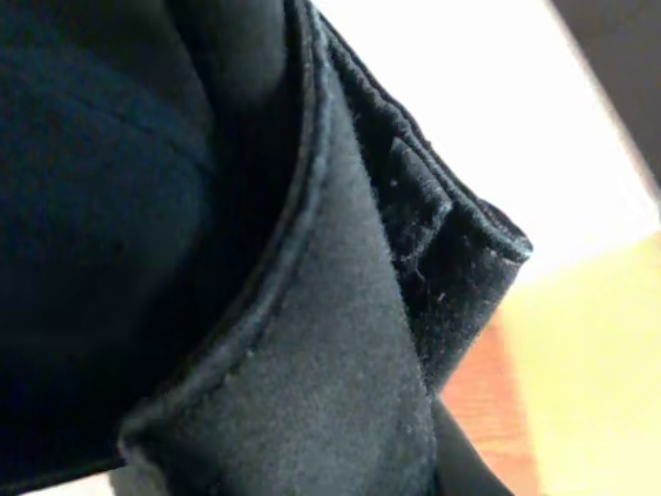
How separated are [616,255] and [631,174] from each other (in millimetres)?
255

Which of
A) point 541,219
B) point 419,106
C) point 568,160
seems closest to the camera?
point 419,106

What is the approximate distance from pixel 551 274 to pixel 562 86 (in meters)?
0.542

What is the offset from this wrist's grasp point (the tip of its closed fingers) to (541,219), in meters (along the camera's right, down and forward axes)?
(0.365, -0.083, 0.666)

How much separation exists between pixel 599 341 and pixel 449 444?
96.9 cm

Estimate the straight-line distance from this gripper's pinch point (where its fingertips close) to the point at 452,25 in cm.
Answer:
44.1

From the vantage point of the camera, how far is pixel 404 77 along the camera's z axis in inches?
18.65

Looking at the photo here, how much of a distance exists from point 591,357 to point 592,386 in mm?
56

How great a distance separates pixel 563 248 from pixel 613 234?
100 millimetres

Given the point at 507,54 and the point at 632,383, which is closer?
the point at 507,54

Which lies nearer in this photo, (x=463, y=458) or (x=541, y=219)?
(x=463, y=458)

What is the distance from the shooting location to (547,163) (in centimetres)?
63.3

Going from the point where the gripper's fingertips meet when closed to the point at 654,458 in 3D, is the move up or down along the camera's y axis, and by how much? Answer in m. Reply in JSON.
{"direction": "down", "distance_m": 0.343}

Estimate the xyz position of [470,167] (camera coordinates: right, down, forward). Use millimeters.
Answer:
(195, -112, 614)

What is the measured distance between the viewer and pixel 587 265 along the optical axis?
0.912m

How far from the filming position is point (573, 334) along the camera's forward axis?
0.899m

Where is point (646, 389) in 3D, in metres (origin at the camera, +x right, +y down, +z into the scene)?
(0.591, 0.264, 0.799)

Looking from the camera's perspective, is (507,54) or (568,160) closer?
(507,54)

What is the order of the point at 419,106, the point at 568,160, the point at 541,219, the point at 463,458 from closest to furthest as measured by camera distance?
1. the point at 463,458
2. the point at 419,106
3. the point at 568,160
4. the point at 541,219

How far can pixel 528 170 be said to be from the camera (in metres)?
0.640

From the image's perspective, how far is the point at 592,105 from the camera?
55.4cm

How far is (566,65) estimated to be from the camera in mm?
494

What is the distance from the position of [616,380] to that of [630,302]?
0.156 m

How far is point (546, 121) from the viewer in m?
0.561

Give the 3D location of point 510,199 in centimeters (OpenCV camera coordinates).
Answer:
(28.4, -7.7, 69.2)

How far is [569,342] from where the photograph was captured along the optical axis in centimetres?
89.9

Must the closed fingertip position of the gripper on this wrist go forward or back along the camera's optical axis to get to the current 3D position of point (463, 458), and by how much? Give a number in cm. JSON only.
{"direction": "back", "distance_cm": 3.3}
